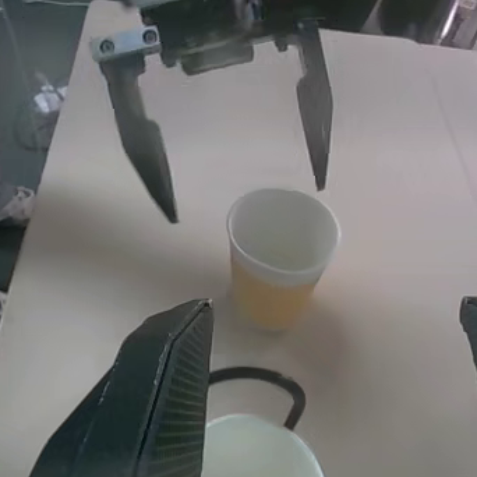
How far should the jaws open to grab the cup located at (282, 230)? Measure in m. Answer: Looks like 0.067 m.
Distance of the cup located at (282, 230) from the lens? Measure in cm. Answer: The camera is 38.6 cm from the cup located at (282, 230).
